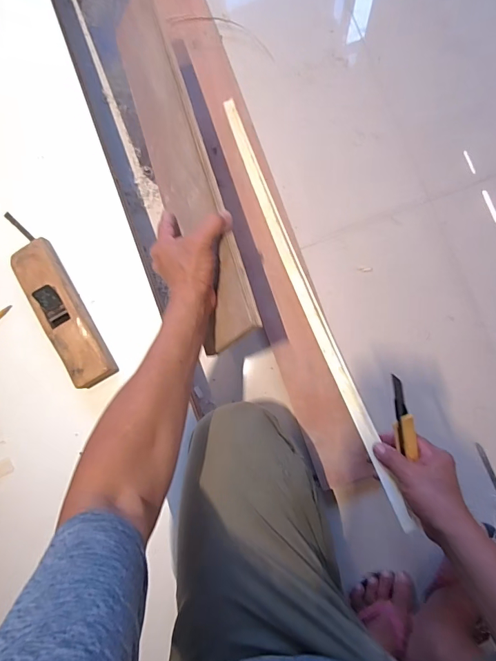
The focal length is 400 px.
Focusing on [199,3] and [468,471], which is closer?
[468,471]

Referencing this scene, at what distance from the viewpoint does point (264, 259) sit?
705 mm

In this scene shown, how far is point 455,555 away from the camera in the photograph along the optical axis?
417 millimetres

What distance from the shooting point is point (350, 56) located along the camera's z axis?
2.477 feet

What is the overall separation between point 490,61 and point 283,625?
98.7 cm

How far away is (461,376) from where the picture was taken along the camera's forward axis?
66.3 centimetres

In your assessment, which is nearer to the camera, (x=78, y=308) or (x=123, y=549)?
(x=123, y=549)

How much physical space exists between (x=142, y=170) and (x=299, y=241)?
33.4 cm

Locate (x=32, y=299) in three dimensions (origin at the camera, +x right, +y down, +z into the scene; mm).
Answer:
(-317, -45, 592)

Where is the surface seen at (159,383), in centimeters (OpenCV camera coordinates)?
(-9.1, 5.5, 41.3)

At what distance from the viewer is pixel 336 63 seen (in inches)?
29.63

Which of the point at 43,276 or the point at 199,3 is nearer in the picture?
the point at 43,276

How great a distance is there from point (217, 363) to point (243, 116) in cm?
45.3

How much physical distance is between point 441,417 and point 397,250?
0.293 metres

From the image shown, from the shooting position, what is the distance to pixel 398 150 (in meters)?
0.723

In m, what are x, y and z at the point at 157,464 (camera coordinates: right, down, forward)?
(-0.087, 0.129, 0.383)

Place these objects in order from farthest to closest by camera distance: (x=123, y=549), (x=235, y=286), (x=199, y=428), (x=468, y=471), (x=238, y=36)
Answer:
(x=238, y=36) → (x=468, y=471) → (x=199, y=428) → (x=235, y=286) → (x=123, y=549)

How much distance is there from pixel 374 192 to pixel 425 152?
0.108 metres

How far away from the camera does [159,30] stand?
1.909 ft

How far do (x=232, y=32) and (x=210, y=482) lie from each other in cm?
82.1

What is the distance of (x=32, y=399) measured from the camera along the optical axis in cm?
61.7

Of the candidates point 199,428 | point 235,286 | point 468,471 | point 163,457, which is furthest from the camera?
point 468,471

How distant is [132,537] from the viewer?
0.314 m
